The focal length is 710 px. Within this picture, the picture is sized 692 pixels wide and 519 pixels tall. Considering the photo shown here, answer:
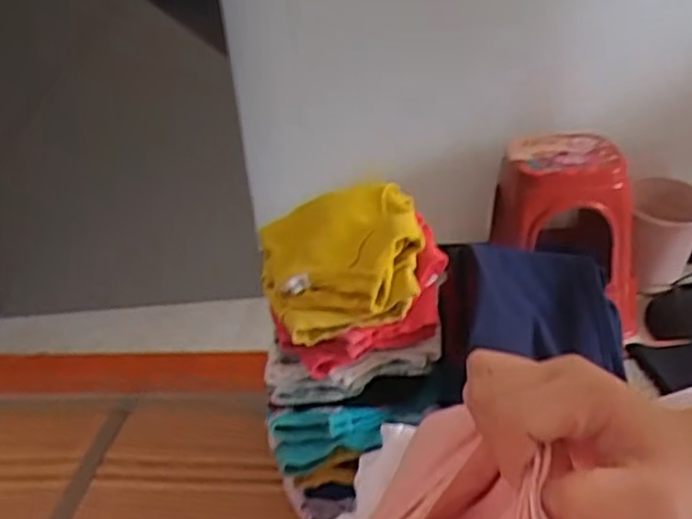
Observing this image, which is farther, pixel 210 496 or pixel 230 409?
pixel 230 409

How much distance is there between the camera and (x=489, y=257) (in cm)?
79.0

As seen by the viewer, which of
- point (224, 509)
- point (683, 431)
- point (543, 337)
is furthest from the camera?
point (224, 509)

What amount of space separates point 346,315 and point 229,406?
37.3 cm

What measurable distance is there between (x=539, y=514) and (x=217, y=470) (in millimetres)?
713

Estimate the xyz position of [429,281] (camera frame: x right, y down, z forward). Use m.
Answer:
(0.091, 0.023, 0.769)

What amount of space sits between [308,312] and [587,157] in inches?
52.16

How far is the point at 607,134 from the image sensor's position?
192.5cm

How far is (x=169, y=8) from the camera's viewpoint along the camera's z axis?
2045 millimetres

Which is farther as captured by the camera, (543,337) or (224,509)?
(224,509)

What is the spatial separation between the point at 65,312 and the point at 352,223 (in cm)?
206.5

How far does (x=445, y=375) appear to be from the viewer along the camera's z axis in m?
0.79

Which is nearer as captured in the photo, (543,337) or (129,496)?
(543,337)

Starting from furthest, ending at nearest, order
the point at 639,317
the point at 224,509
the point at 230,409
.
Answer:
the point at 639,317, the point at 230,409, the point at 224,509

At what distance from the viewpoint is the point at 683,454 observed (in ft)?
0.90

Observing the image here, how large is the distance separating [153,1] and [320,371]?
1.61 metres

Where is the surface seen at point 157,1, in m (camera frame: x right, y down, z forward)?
(-0.537, -0.736, 2.018)

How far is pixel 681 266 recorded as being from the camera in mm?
2005

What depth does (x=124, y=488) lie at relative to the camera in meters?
0.90

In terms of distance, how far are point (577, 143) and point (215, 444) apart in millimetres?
1368

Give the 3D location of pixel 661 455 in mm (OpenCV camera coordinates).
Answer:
(120, 75, 269)

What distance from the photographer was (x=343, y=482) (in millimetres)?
794

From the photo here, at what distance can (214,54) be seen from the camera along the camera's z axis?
84.80 inches
